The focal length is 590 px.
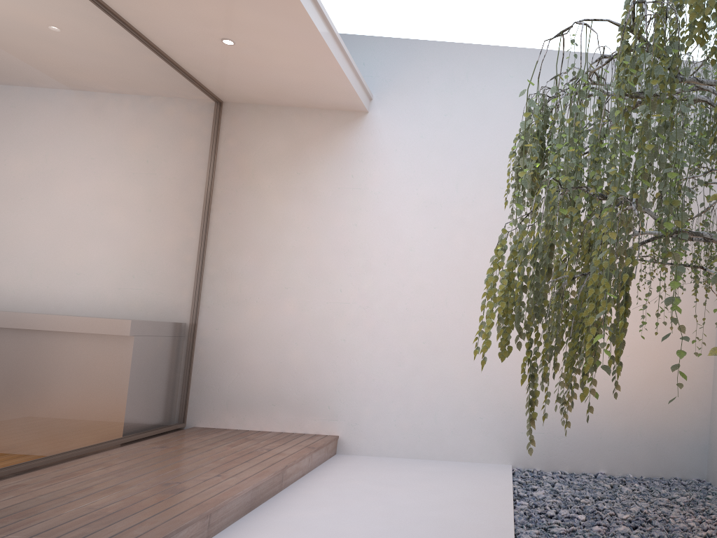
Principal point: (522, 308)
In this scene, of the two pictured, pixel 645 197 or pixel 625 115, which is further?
pixel 645 197

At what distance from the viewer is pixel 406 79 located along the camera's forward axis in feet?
14.9

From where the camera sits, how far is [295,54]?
3.63 m

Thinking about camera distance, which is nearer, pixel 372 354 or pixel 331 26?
pixel 331 26

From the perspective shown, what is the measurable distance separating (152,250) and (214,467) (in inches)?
61.6

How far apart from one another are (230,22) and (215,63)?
2.15ft

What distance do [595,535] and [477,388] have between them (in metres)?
1.71

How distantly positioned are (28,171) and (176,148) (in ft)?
4.12

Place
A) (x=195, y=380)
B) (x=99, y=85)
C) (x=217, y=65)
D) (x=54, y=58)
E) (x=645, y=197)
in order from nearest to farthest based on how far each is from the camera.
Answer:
(x=645, y=197) → (x=54, y=58) → (x=99, y=85) → (x=217, y=65) → (x=195, y=380)

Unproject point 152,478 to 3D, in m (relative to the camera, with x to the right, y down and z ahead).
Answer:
(-1.82, 0.84, 2.91)

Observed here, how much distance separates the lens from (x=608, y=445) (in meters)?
4.44

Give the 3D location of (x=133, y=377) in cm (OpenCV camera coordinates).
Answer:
(-246, 44, 372)

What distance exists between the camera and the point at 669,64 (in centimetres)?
167

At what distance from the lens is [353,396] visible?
4.41 m

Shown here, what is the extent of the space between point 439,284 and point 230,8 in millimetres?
2164

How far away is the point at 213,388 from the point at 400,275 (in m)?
1.60

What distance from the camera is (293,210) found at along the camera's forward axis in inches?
176

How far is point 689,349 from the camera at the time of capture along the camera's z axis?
4.50 meters

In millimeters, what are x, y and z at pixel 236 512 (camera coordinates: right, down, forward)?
(-1332, 954, 2761)

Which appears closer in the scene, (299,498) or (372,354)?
(299,498)

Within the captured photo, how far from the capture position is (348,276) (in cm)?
445

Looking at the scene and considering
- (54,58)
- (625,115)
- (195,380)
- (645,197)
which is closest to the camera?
(625,115)

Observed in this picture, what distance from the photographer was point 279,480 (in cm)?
327
